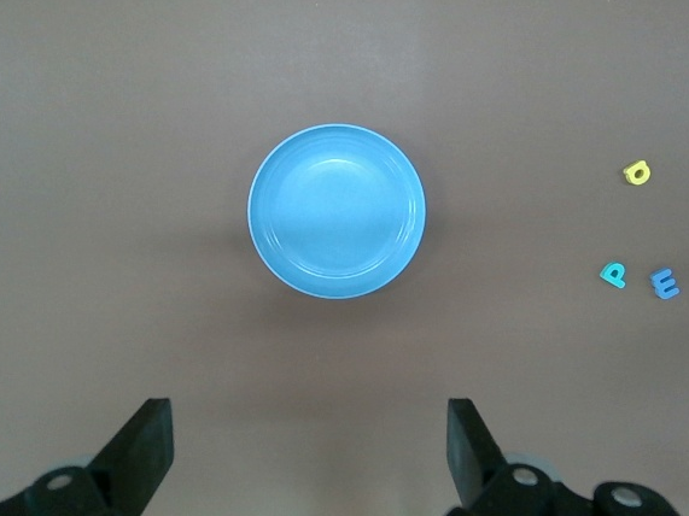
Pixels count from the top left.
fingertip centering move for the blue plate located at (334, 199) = Right: 3 mm and up: 66 mm.
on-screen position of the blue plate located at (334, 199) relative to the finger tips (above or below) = Above.
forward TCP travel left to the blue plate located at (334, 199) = 378 mm.
